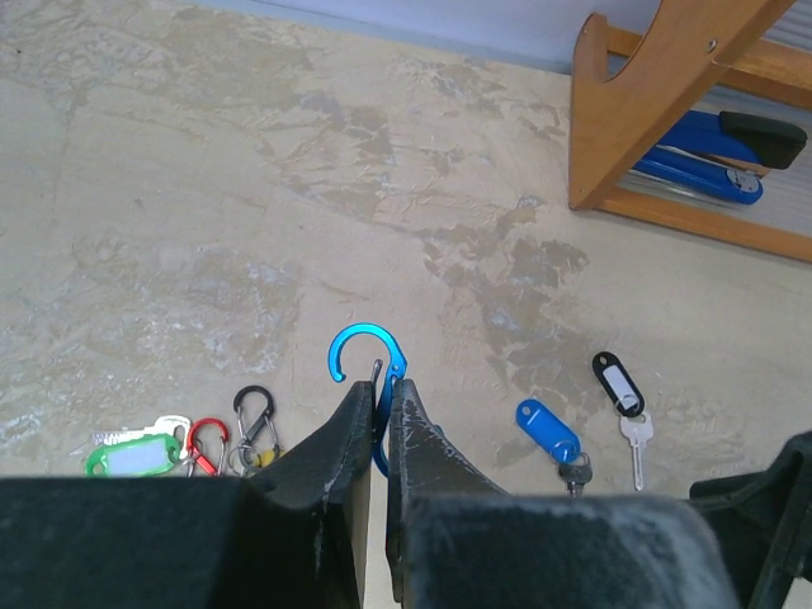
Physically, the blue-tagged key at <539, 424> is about two inches in length.
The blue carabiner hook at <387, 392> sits five inches from the camera.
